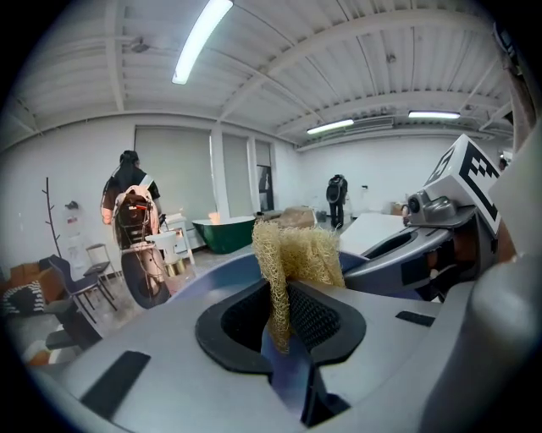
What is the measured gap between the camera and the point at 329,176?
13.667ft

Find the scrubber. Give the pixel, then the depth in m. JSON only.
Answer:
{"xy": [295, 251], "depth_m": 0.092}

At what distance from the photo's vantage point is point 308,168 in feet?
15.23

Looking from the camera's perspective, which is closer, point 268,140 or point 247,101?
point 247,101

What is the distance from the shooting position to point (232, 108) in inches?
77.75

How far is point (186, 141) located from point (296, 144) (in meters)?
3.49

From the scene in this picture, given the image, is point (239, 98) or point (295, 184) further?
point (295, 184)

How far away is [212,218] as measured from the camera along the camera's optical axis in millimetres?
2700

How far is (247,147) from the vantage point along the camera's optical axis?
321.8 centimetres

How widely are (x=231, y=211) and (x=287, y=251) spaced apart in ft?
10.20

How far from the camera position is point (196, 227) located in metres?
1.97

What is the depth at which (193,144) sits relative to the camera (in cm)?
224.0

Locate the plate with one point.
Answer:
(207, 272)

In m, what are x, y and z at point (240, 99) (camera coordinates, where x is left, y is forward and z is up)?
(0.608, 1.748, 2.050)

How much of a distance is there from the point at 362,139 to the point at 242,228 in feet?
14.05

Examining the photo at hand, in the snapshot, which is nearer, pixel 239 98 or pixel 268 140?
pixel 239 98

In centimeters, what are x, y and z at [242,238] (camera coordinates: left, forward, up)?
(64.2, 243.4, -43.5)

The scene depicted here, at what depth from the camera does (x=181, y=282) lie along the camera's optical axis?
171mm

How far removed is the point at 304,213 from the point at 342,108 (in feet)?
8.16
